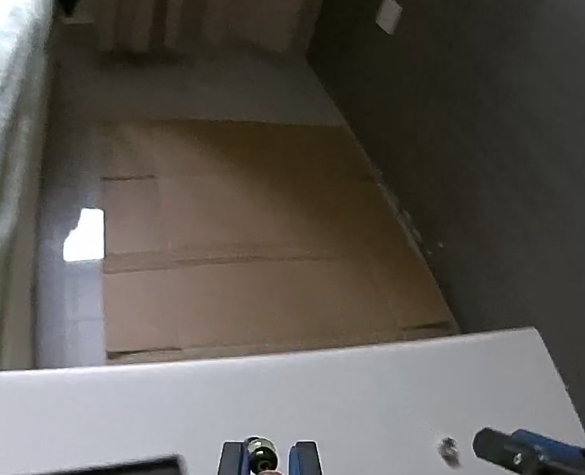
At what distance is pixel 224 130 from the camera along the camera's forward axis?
4.151ft

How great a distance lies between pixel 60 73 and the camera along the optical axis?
1307mm

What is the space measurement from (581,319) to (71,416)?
74.6 centimetres

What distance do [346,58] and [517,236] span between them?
0.825 metres

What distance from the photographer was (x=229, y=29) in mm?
1482

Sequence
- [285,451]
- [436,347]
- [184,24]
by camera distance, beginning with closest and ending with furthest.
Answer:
[285,451], [436,347], [184,24]

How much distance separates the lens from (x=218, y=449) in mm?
256

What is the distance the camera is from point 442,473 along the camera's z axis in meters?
0.279

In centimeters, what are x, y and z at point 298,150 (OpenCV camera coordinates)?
(1.6, -22.8, 127.8)

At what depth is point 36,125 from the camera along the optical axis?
0.764 meters

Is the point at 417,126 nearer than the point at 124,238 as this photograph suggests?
No

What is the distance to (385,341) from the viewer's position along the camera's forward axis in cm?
91.0

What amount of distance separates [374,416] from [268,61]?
1494 millimetres

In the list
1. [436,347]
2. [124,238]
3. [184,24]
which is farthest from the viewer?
[184,24]

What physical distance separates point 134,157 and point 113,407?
3.086 ft

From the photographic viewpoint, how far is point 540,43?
29.89 inches

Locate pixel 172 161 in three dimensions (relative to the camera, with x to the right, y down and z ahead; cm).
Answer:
(-27.7, -18.5, 112.8)

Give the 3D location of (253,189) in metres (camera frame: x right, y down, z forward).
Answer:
(-0.088, -0.109, 1.122)

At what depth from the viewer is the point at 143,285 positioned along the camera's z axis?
863mm

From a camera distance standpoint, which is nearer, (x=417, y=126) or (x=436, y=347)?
(x=436, y=347)

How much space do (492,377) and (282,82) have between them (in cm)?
133.9

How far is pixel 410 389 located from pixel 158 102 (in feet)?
3.822

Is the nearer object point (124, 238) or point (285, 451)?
point (285, 451)
